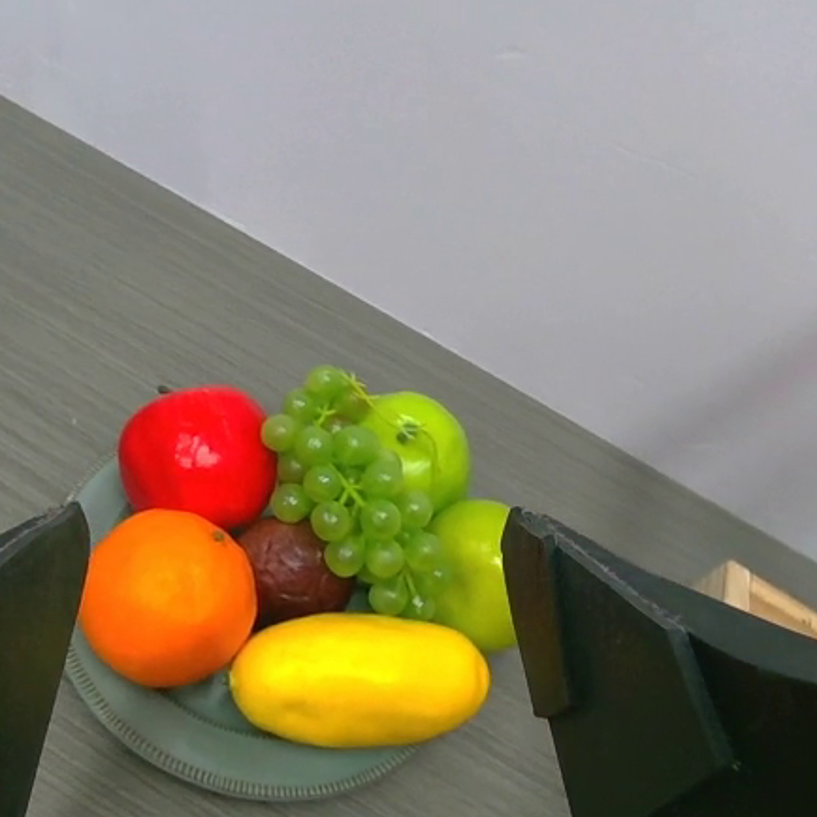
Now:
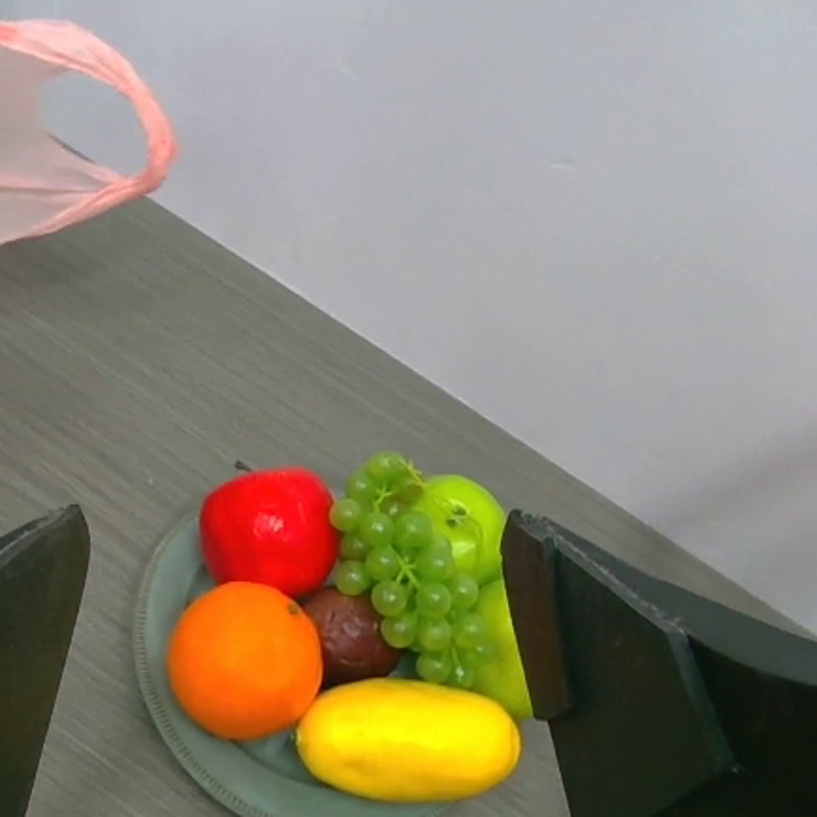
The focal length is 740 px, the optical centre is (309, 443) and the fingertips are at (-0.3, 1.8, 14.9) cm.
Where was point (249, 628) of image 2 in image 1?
[169, 560]
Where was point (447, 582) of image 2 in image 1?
[395, 499]
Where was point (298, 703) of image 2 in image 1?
[228, 641]
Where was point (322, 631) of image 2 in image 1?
[257, 563]
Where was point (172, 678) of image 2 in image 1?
[84, 622]
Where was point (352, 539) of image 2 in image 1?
[289, 459]
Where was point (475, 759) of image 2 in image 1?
[436, 695]
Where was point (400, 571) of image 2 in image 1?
[343, 492]
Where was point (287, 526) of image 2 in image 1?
[212, 447]
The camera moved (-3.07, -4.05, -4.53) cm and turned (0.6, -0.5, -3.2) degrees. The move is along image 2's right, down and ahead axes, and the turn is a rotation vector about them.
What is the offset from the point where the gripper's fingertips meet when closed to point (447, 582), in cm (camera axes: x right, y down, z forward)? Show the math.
Match in image 1: (395, 499)
Lens distortion: small
Corrected for the turn = (395, 499) rotated by (-0.6, 0.5, 3.2) degrees = (398, 512)
Shift in y = 512 − 582 = -70 px
Pixels from centre = 512 − 443 = 69 px
Depth = (focal length × move down − pixels from centre × move ahead) / shift = (740 × (-4.05) − 69 × (-4.53)) / (-70) = (-2997 − (-312.57)) / (-70) = -2684.43 / (-70) = 38.3 cm
Right of the camera = (x − centre x) × depth / focal length = (447 − 309) × 38.3 / 740 = 7.1 cm
Down from the camera = (y − centre y) × depth / focal length = (582 − 443) × 38.3 / 740 = 7.2 cm
Offset = (right, down, depth) − fingertips = (7.1, 7.2, 38.3) − (-0.3, 1.8, 14.9) = (7.4, 5.4, 23.4) cm
Would closing now pinch that exact spot? no
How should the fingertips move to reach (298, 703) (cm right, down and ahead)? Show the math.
Match in image 1: (228, 641)
Lens distortion: small
Corrected for the turn = (228, 641) rotated by (-0.6, 0.5, 3.2) degrees = (223, 644)
Shift in x = 223 − 298 = -75 px
Pixels from centre = 223 − 309 = -86 px
Depth = (focal length × move right − pixels from centre × move ahead) / shift = (740 × (-3.07) − (-86) × (-4.53)) / (-75) = (-2271.8 − 389.58) / (-75) = -2661.38 / (-75) = 35.5 cm
Right of the camera = (x − centre x) × depth / focal length = (298 − 309) × 35.5 / 740 = -0.5 cm
Down from the camera = (y − centre y) × depth / focal length = (703 − 443) × 35.5 / 740 = 12.5 cm
Offset = (right, down, depth) − fingertips = (-0.5, 12.5, 35.5) − (-0.3, 1.8, 14.9) = (-0.2, 10.7, 20.6) cm
Would closing now pinch that exact spot? no
